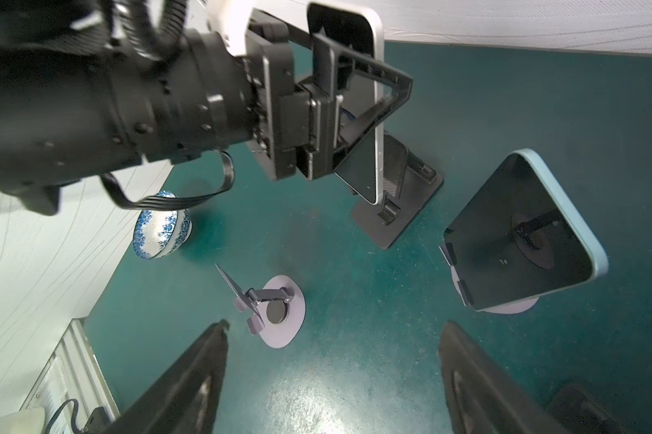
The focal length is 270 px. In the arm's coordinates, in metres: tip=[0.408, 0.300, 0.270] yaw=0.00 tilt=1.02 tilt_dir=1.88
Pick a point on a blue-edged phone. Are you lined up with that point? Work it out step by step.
Blue-edged phone: pixel (521, 237)
Spot straight below the gripper: (434, 332)
Error right in the picture ~ 0.079 m
Error up in the picture ~ 0.048 m
Picture right, in the arm's axes = (cos(yaw), sin(yaw)) = (cos(0.00), sin(0.00)) = (1.000, 0.000)
Picture up, in the arm's axes = (-sin(yaw), cos(yaw)) = (0.000, 1.000)
Move = error right * picture right + error up * picture up = 0.079 * (1.000, 0.000) + 0.048 * (0.000, 1.000) = (0.079, 0.048) m
Target = tip + move = (0.408, 0.300) + (0.079, 0.048) = (0.487, 0.348) m
Distance to move = sqrt(0.079**2 + 0.048**2) = 0.092 m
Lined up (within 0.02 m)? 0.092 >= 0.02, so no
